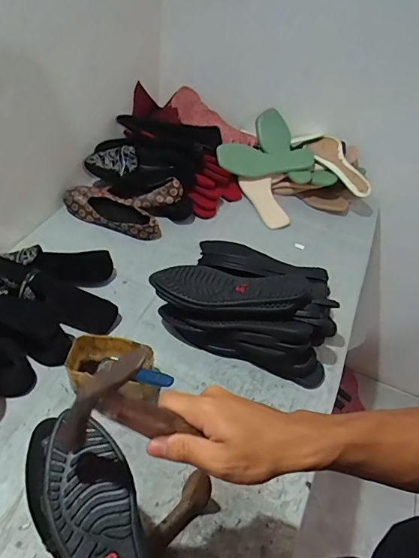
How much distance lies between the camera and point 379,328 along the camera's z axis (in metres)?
1.374

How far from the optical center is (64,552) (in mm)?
369

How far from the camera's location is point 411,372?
1456 millimetres

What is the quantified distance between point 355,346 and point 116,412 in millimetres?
1252

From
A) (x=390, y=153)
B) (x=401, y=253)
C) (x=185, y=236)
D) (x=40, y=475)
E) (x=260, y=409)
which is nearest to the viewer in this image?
(x=260, y=409)

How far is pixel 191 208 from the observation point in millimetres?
978

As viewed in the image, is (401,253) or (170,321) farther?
(401,253)

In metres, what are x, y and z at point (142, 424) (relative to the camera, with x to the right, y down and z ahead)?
(-0.054, 0.117, 0.343)

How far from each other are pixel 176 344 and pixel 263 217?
0.424m

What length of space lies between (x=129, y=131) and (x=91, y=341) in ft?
1.983

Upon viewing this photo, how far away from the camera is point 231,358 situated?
73.5cm

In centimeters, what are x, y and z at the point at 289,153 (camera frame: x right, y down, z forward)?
(19.9, -31.3, 106.5)

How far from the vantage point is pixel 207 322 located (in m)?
0.695

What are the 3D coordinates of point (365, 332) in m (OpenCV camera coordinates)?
(0.507, 0.175, 1.393)

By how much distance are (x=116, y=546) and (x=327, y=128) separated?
3.236ft

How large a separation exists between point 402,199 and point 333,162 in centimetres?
30.1

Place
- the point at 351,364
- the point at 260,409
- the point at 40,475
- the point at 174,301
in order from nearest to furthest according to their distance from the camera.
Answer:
the point at 260,409 < the point at 40,475 < the point at 174,301 < the point at 351,364

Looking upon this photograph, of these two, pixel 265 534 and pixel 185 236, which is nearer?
pixel 265 534

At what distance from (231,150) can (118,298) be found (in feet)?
1.547

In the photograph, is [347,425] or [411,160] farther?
[411,160]

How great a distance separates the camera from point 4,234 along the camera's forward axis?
0.834 metres

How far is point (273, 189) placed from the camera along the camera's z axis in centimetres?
107.2

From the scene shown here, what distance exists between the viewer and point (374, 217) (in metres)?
1.058
